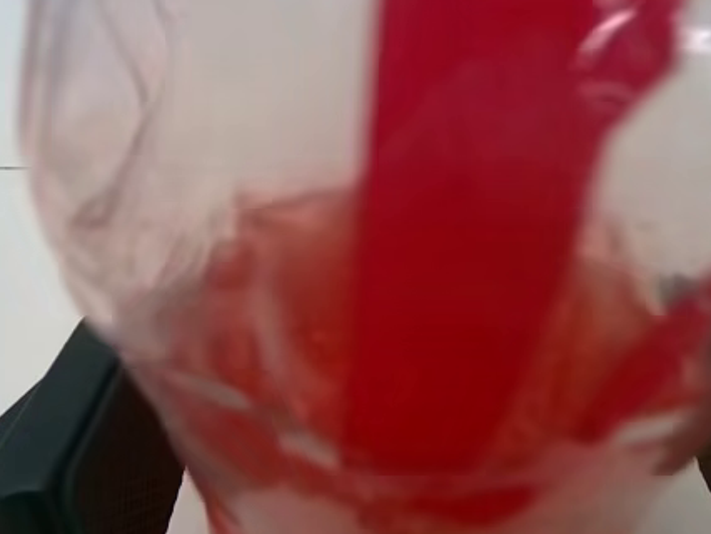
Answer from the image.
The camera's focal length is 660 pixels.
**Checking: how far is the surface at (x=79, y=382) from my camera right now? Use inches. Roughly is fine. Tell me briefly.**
The z-distance from the camera to the surface at (x=79, y=382) is 3 inches.

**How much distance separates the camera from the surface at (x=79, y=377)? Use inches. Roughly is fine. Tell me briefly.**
The surface at (x=79, y=377) has a depth from the camera of 3 inches.

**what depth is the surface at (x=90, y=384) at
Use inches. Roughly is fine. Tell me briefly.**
The distance from the camera to the surface at (x=90, y=384) is 3 inches.

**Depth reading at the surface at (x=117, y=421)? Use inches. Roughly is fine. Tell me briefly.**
Seen from the camera, the surface at (x=117, y=421) lies at a depth of 3 inches.

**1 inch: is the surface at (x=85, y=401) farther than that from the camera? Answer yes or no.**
Yes

